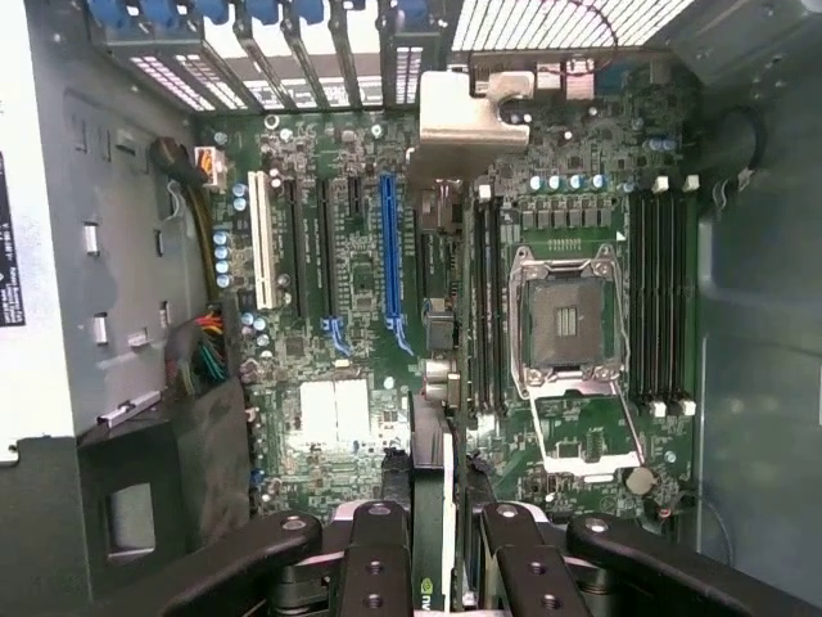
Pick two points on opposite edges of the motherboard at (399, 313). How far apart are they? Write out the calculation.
Real size ≈ 30.9 cm
Edge pixels: (229, 332), (692, 282)
Size in the image = √((692 - 229)² + (332 - 282)²) = 466 px
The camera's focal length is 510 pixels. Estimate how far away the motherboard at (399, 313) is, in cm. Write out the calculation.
Distance from the camera = focal length · real size / size in the image = 510 · 30.9 / 466 = 33.8 cm
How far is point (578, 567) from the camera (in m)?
0.095
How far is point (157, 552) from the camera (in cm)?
21.9
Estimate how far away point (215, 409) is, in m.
0.271
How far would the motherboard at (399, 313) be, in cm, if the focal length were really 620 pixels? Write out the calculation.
Distance from the camera = focal length · real size / size in the image = 620 · 30.9 / 466 = 41.1 cm
